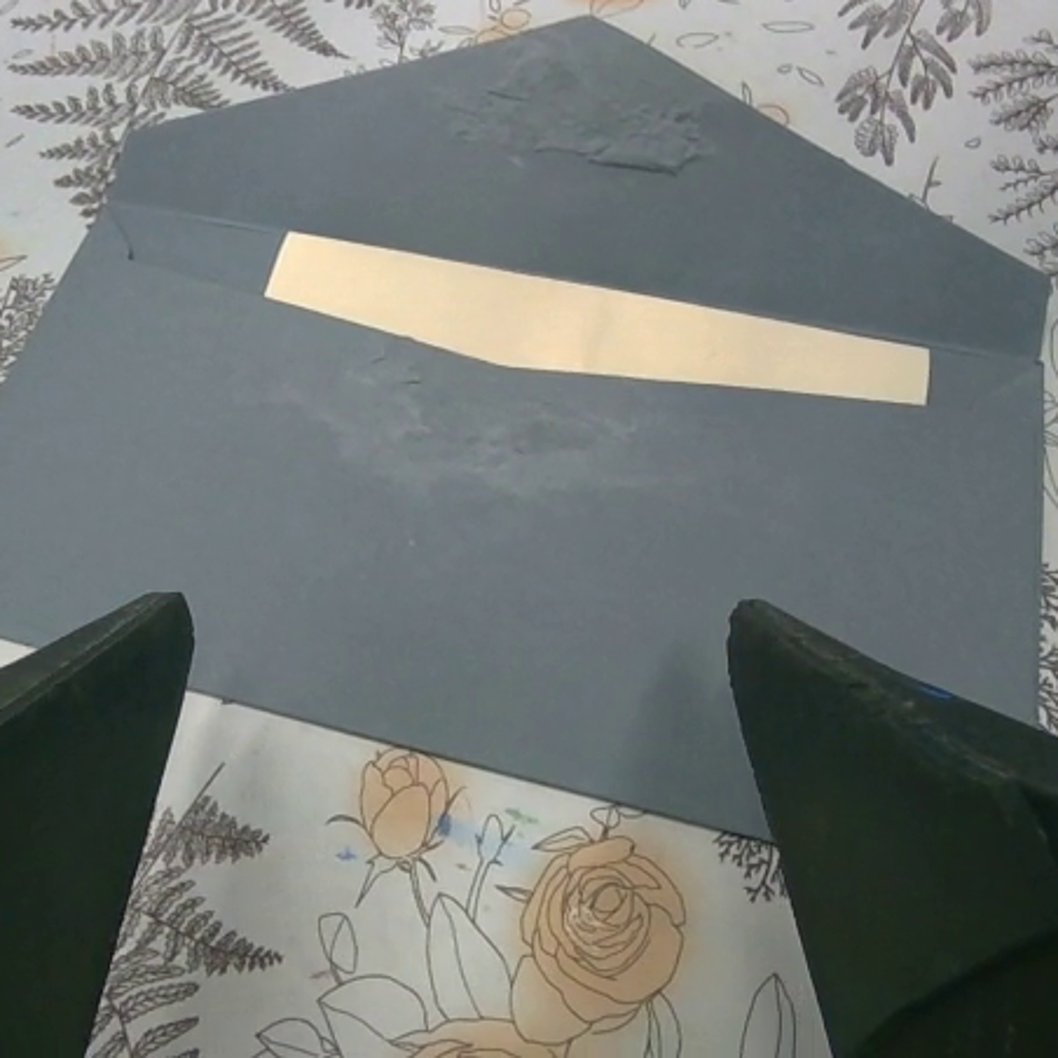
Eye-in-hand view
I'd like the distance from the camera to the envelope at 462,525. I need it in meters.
It's roughly 0.184 meters from the lens.

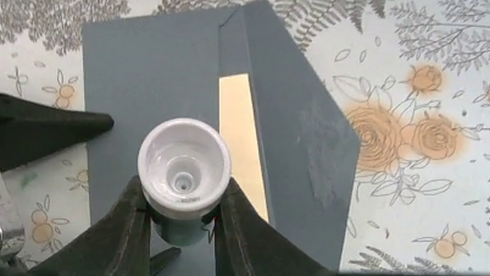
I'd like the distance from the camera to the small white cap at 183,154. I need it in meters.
It's roughly 0.102 meters from the lens.

